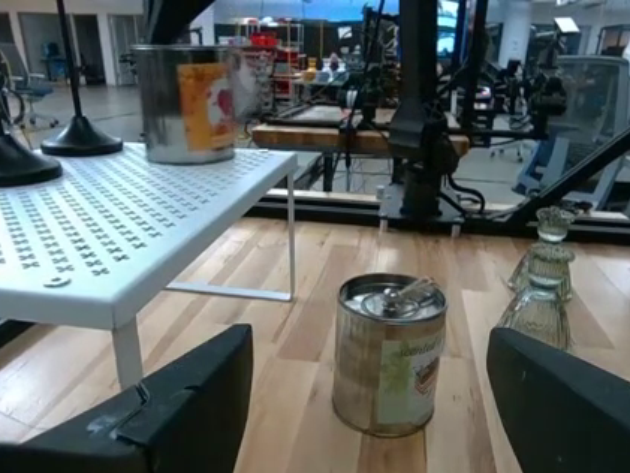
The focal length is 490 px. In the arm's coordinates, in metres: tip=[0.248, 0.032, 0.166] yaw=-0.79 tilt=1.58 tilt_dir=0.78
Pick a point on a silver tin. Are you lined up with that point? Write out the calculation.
Silver tin: pixel (391, 355)
Where the gripper would land, going straight down: below the picture
Error right in the picture ≈ 0.029 m
Error up in the picture ≈ 0.175 m
Picture right, in the arm's axes = (cos(yaw), sin(yaw)) = (cos(-0.79), sin(-0.79)) = (0.704, -0.710)
Picture up, in the arm's axes = (-sin(yaw), cos(yaw)) = (0.710, 0.704)
Move = error right * picture right + error up * picture up = 0.029 * (0.704, -0.710) + 0.175 * (0.710, 0.704) = (0.145, 0.103) m
Goal = tip + move = (0.248, 0.032) + (0.145, 0.103) = (0.393, 0.135) m
Distance to move = sqrt(0.145^2 + 0.103^2) = 0.178 m
Lined up (within 0.02 m)? 0.178 >= 0.02, so no
